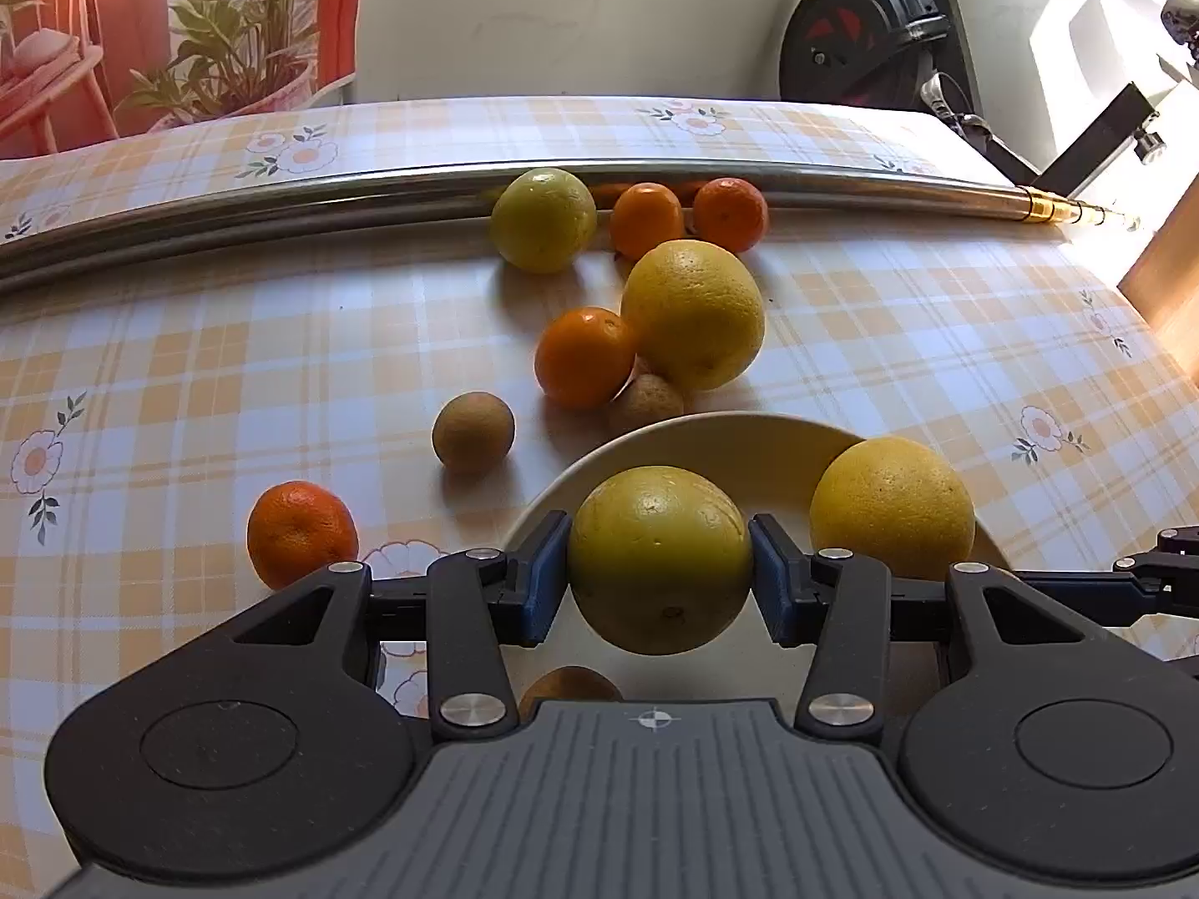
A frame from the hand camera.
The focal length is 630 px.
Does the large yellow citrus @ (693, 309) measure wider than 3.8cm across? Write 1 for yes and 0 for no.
1
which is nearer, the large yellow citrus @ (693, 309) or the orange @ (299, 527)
the orange
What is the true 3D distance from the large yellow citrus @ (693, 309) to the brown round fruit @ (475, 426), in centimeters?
about 8.8cm
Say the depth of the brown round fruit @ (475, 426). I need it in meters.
about 0.202m
